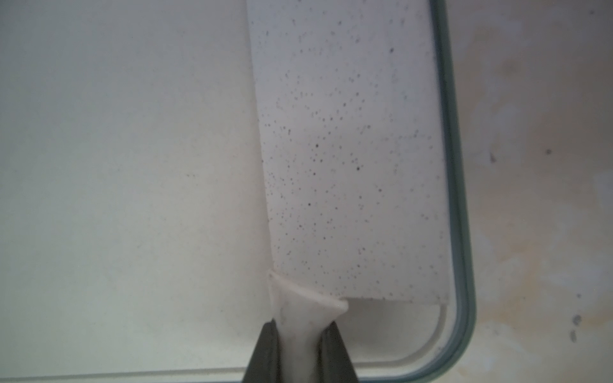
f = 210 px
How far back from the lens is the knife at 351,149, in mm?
88

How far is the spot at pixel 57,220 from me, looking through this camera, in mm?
122

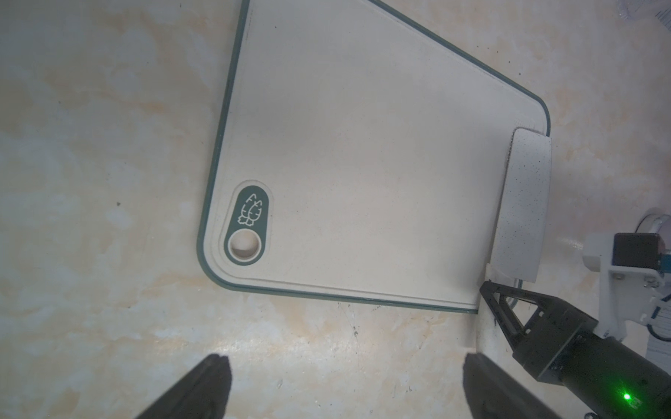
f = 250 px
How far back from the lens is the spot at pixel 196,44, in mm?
201

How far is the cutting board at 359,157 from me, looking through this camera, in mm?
258

